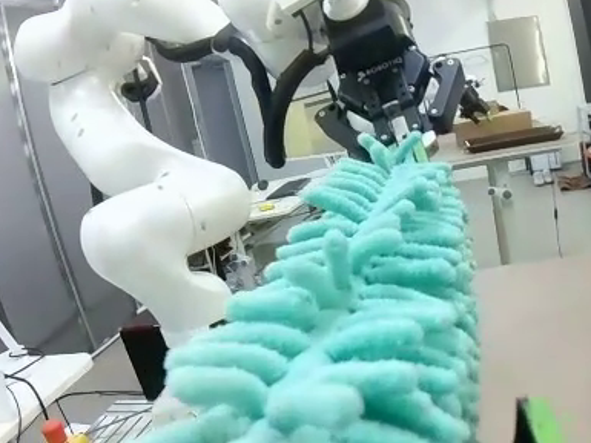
1. Is the point at (72, 250) or is the point at (499, 315) the farther one from the camera? Answer in a sentence.
Of the point at (72, 250) and the point at (499, 315), the camera is farther from the point at (72, 250).
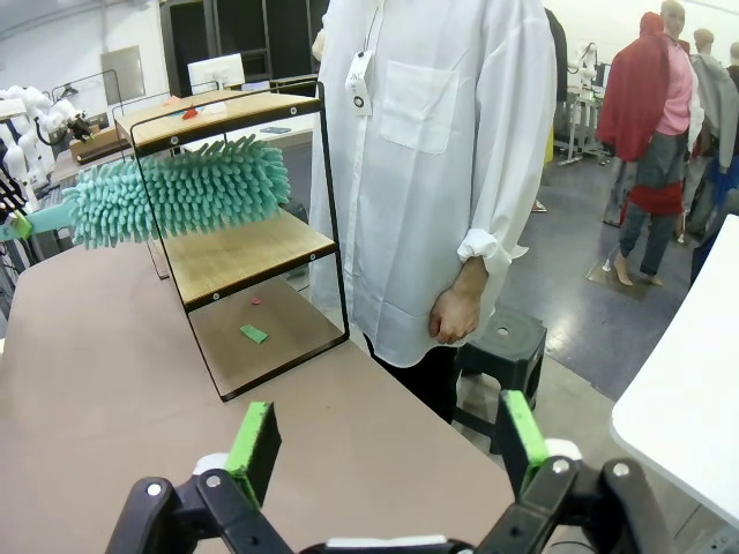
2. Is the point at (676, 216) or is the point at (258, 237) the farther one from the camera? Answer in a sentence.
Of the point at (676, 216) and the point at (258, 237), the camera is farther from the point at (676, 216).
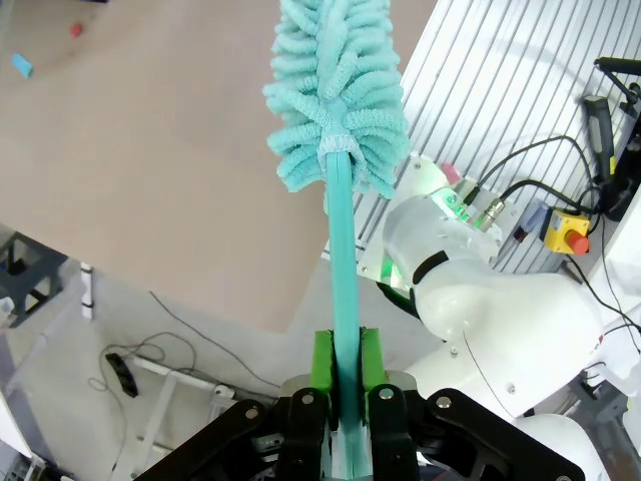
3. Is the point at (262, 226) or is the point at (89, 338) the farther one from the camera? Answer in a sentence.
Of the point at (262, 226) and the point at (89, 338), the camera is farther from the point at (89, 338).
